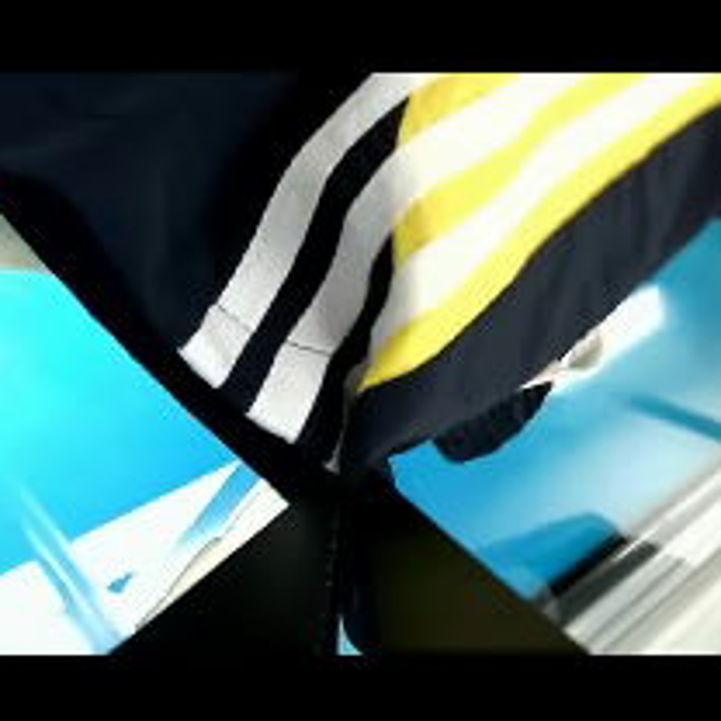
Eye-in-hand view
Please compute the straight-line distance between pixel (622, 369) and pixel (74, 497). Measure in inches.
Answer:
Roughly 9.2 inches.
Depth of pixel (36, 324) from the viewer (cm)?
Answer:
Roughly 18.2 centimetres.
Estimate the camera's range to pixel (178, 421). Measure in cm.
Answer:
Roughly 21.4 centimetres.
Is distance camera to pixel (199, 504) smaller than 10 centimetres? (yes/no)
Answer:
No.
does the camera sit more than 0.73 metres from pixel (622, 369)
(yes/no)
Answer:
No.
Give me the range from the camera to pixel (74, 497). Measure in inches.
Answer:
Roughly 7.9 inches.
